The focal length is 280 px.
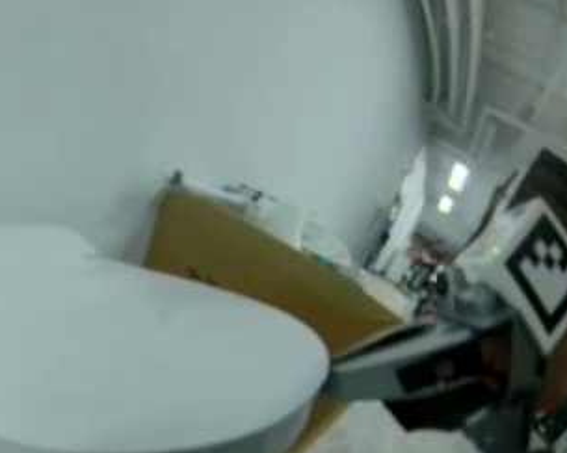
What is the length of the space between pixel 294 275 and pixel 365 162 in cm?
208.7

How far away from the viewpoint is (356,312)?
612 mm

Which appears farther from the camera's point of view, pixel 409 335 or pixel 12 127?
pixel 12 127

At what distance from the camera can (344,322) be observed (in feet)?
2.028

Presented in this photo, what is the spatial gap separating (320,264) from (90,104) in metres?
0.687

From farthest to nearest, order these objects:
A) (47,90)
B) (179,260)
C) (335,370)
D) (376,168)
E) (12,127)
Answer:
(376,168)
(179,260)
(47,90)
(12,127)
(335,370)

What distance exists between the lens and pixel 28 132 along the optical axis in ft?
1.637

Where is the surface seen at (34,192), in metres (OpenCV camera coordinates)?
(-0.597, -0.139, 0.545)

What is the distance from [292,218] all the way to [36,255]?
0.639 m

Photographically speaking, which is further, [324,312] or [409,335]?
[324,312]

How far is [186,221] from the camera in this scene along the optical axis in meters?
0.848

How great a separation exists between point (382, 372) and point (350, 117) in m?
1.997

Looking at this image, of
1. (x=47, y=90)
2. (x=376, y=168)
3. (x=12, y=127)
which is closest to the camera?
(x=12, y=127)

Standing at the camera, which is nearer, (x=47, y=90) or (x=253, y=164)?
(x=47, y=90)

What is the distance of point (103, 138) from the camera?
0.680m

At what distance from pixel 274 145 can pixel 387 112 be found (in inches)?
61.98

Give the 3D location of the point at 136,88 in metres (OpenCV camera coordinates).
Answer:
(-0.362, -0.409, 0.718)

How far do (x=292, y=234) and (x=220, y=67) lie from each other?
2.002ft

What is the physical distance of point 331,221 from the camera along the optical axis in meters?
2.519

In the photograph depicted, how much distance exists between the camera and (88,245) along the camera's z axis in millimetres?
527

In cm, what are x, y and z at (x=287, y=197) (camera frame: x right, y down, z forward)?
(2.2, -16.2, 170.2)

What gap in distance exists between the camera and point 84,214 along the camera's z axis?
2.275 ft

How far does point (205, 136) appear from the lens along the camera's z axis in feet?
3.301
